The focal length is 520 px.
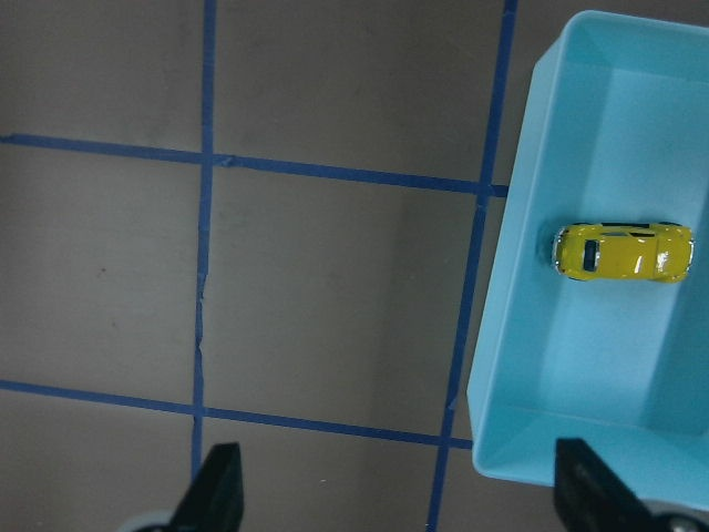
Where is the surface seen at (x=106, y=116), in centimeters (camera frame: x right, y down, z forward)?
(-21.5, -12.8, 44.2)

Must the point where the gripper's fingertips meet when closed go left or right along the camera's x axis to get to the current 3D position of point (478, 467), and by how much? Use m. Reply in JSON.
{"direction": "right", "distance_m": 0.077}

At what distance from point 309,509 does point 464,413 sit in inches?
7.38

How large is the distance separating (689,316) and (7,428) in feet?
2.172

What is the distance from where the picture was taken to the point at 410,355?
18.62 inches

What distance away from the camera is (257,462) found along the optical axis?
0.512m

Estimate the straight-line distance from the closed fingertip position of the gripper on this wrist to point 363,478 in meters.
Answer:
0.379

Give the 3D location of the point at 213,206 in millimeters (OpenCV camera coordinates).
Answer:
(-126, -52, 454)

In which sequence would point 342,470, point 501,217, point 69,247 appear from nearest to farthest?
point 501,217 < point 69,247 < point 342,470

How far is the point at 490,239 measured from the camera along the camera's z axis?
442 mm

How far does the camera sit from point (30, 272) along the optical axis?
48.1cm

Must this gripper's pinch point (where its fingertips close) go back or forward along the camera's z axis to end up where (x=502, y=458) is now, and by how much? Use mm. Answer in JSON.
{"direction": "forward", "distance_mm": 233}

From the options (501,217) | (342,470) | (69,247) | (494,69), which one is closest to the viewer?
(494,69)

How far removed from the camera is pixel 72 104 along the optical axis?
17.39 inches

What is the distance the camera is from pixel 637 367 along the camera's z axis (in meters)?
0.457

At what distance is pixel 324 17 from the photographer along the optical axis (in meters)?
0.411

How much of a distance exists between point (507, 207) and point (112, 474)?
0.469 meters

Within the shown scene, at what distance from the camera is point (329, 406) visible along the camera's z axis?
0.491 metres

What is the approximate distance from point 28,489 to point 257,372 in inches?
11.48

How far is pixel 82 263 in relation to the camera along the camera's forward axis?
0.475m

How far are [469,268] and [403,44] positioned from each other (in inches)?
7.59

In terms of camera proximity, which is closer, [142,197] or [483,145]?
[483,145]

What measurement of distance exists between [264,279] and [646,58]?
0.347 m

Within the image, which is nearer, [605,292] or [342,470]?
[605,292]

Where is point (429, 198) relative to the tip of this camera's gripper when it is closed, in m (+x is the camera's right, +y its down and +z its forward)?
(0.050, -0.115, 0.278)

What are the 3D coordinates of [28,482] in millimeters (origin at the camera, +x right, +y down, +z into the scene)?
(-346, 228, 538)

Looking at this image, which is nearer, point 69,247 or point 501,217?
point 501,217
